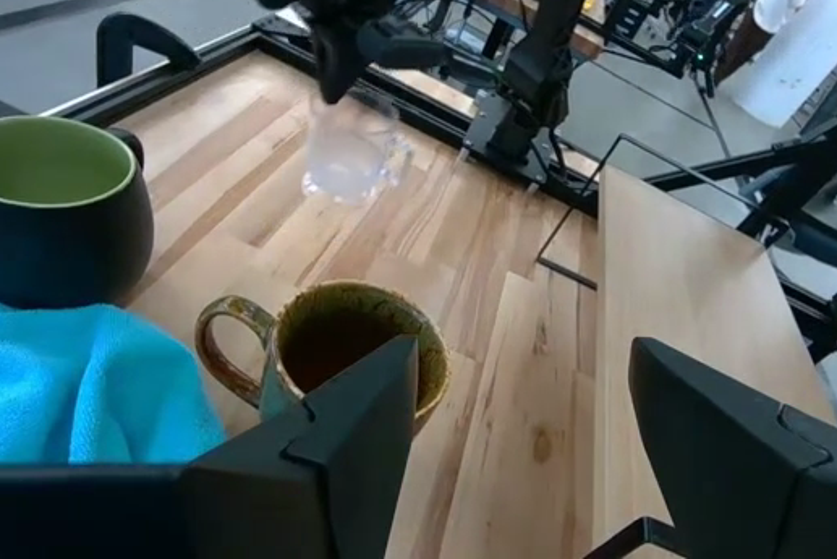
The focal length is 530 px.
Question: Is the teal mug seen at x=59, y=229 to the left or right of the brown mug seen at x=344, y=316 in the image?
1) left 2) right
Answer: 1

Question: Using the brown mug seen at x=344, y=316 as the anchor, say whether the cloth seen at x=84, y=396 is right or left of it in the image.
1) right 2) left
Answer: 2

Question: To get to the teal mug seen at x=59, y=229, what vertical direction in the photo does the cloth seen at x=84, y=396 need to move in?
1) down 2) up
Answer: 2

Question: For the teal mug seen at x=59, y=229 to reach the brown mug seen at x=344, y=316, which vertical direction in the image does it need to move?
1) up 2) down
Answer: 2

